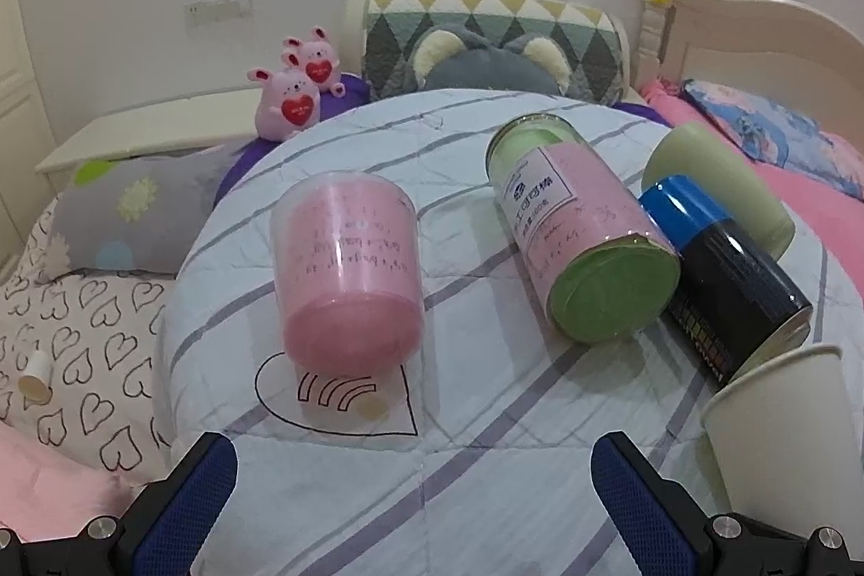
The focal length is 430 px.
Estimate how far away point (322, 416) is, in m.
0.17
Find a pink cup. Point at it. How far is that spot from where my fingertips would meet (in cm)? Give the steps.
Where the fingertips would meet: pixel (410, 424), depth ≈ 13.1 cm
Pink cup: pixel (344, 232), depth ≈ 15.9 cm
Forward = object depth - fingertip depth = 15.9 - 13.1 = 2.8 cm
Right of the fingertips ≈ -2.5 cm
Down from the fingertips ≈ -6.5 cm
Total distance = √(forward² + right² + down²) = √(2.8² + (-2.5)² + (-6.5)²) = 7.5 cm
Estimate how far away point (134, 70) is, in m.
1.09
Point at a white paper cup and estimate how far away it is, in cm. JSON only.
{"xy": [767, 440], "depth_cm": 11.0}
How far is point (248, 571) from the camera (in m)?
0.12
